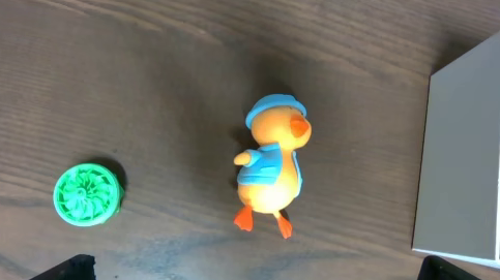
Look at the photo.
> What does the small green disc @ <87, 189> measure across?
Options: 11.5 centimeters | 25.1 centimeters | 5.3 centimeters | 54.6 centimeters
5.3 centimeters
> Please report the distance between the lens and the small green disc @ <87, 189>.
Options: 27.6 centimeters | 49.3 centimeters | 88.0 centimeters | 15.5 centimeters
27.6 centimeters
